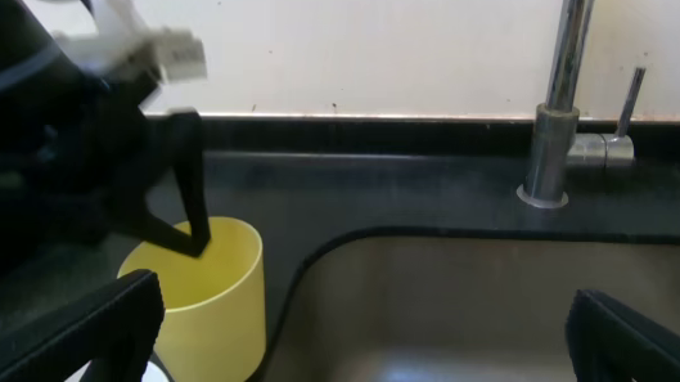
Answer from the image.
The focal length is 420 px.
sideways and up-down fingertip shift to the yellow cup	83 millimetres to the left, then 115 millimetres down
